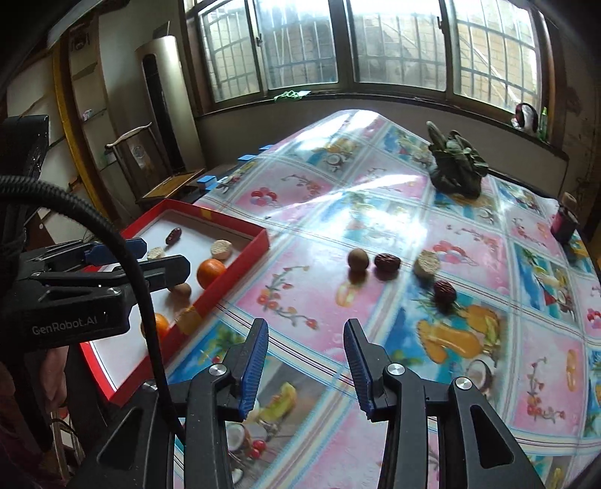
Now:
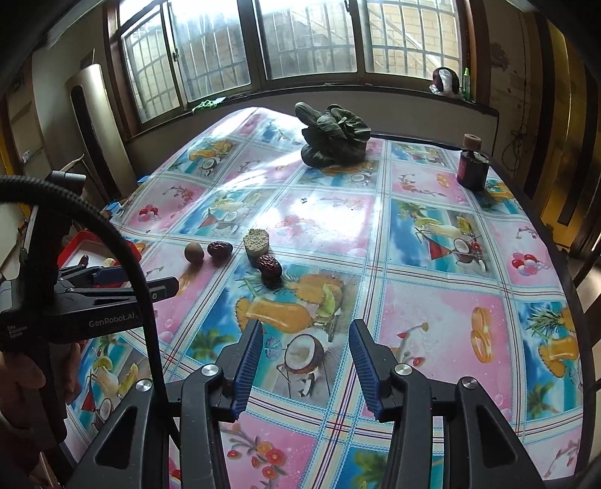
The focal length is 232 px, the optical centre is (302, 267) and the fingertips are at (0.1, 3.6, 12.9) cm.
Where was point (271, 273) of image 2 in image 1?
[450, 299]
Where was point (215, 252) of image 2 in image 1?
[385, 265]
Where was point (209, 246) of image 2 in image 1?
[377, 257]
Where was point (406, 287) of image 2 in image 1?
[534, 327]
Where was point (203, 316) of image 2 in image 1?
[384, 335]
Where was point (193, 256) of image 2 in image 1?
[357, 264]
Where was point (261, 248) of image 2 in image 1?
[434, 272]
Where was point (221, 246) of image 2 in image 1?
[393, 260]
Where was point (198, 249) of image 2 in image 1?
[364, 258]
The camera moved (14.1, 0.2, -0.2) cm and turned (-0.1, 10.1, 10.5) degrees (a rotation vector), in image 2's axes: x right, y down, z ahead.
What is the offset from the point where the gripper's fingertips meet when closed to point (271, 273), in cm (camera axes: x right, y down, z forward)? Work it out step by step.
Same point in image 1: (450, 299)
Lens distortion: too large to triangulate
Depth ≈ 21.5 cm
Right of the camera = (x - centre x) * depth / focal length = (271 - 302) * 21.5 / 232 = -2.9 cm
Down from the camera = (y - centre y) * depth / focal length = (273 - 267) * 21.5 / 232 = 0.6 cm
From the fingertips = (right, down, depth) - fingertips = (-2.9, 0.6, 21.5) - (0.1, 3.6, 12.9) = (-3.0, -3.0, 8.6) cm
If I closed now, would that point be between the fingertips? no
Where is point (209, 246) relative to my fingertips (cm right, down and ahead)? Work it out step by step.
Same point in image 1: (377, 257)
Lens distortion: too large to triangulate
Depth ≈ 24.9 cm
Right of the camera ≈ -10.7 cm
Down from the camera ≈ -2.4 cm
From the fingertips = (right, down, depth) - fingertips = (-10.7, -2.4, 24.9) - (0.1, 3.6, 12.9) = (-10.8, -6.0, 12.0) cm
If I closed now, would that point be between the fingertips? no
